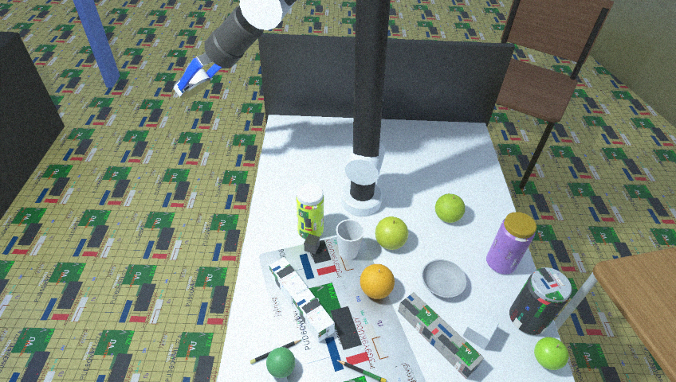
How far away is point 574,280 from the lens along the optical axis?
1994 millimetres

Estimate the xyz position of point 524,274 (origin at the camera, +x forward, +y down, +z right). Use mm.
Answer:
(1084, 200, 445)

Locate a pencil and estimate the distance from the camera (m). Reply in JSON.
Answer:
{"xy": [363, 371], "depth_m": 0.900}

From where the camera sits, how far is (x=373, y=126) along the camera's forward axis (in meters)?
1.010

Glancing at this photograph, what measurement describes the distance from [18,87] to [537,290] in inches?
95.59

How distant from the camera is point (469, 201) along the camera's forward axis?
124.3 cm

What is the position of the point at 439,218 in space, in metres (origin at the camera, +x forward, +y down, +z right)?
(1.176, 0.071, 0.263)

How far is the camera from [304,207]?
3.418ft

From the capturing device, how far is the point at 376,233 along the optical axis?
3.590ft

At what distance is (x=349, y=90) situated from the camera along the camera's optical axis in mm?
1408

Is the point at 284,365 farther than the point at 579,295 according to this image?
No

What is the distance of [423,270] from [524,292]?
22.1cm

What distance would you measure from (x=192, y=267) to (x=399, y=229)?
1204mm

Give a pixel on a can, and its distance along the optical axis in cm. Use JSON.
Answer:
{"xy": [193, 85], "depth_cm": 104.8}

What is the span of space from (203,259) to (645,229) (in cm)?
210.0

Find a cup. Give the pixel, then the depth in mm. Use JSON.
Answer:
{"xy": [349, 233], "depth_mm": 1096}

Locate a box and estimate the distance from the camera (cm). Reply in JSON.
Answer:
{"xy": [440, 335], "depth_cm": 92.6}

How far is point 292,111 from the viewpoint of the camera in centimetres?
146.9

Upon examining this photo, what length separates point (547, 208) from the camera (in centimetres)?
229.0

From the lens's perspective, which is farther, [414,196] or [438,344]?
[414,196]
